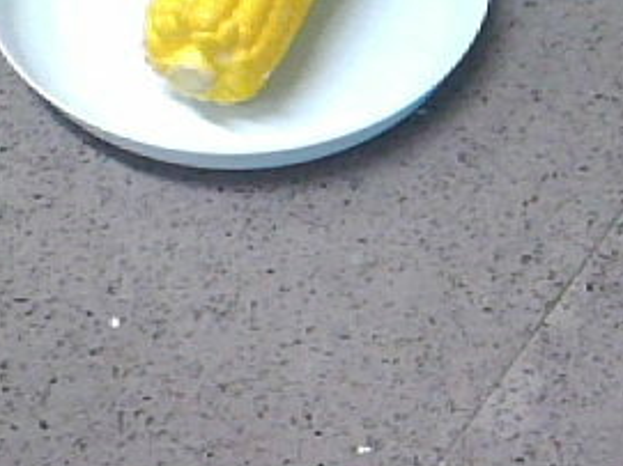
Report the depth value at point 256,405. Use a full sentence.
Point 256,405 appears at a camera distance of 0.338m.
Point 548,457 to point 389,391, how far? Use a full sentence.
The straight-line distance between point 548,457 and point 389,391 is 0.051m.
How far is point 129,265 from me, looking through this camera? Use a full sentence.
The estimated depth of point 129,265 from the camera is 0.366m.
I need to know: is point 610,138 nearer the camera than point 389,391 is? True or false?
false
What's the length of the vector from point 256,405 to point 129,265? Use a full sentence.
Measured point to point, point 256,405 and point 129,265 are 0.065m apart.
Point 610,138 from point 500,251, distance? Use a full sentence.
The segment joining point 610,138 and point 500,251 has a length of 0.063m.
